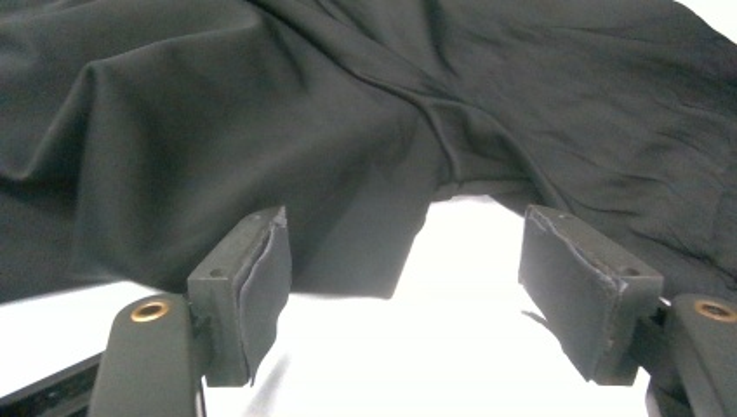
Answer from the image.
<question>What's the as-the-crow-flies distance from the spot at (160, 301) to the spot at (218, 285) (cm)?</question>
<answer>about 1.1 cm</answer>
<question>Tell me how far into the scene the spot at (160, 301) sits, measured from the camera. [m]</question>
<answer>about 0.068 m</answer>
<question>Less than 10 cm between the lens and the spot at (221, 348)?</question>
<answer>yes</answer>
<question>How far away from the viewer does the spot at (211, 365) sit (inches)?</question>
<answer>about 2.7 in</answer>
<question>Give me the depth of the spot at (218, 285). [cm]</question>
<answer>about 6.7 cm</answer>
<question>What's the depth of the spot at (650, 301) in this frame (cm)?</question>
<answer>about 6.6 cm</answer>
